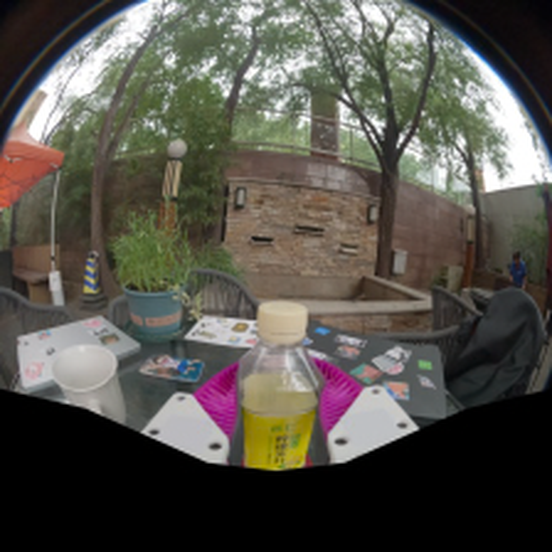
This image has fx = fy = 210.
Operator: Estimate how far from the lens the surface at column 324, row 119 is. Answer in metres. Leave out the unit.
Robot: 2.91
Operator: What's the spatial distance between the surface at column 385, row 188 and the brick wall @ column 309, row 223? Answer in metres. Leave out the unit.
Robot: 1.50
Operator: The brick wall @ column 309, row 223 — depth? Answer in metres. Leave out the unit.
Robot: 3.20
